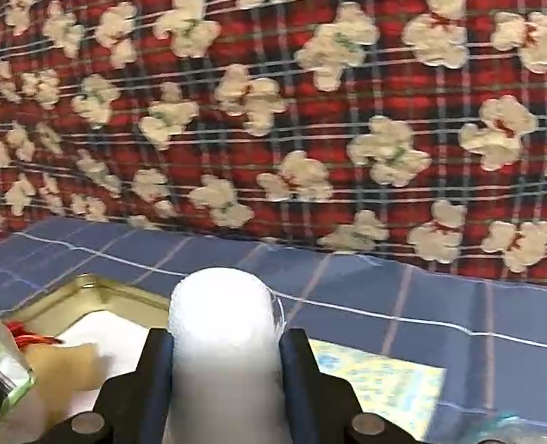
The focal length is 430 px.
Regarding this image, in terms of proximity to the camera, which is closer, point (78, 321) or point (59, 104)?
point (78, 321)

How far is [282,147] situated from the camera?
1.433ft

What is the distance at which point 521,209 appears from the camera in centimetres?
38.1

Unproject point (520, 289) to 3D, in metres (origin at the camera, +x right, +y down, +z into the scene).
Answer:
(0.255, 0.067, 0.388)

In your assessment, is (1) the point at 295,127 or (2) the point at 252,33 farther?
(1) the point at 295,127

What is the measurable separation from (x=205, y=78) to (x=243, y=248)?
0.196m

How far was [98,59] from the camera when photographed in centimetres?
46.1

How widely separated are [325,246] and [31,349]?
0.323 metres

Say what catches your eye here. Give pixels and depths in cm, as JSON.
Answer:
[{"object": "white roll", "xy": [226, 407], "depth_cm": 9.8}]

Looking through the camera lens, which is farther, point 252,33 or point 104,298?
point 252,33

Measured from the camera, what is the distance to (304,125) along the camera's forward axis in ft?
1.368

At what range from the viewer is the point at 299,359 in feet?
0.339

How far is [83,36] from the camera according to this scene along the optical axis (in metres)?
0.455

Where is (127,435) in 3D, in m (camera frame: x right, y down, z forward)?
(-0.027, 0.042, 0.073)

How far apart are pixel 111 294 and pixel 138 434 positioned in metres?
0.300

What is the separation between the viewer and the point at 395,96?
0.375 metres

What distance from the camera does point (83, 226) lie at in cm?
58.7

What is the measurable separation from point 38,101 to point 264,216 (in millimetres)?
355
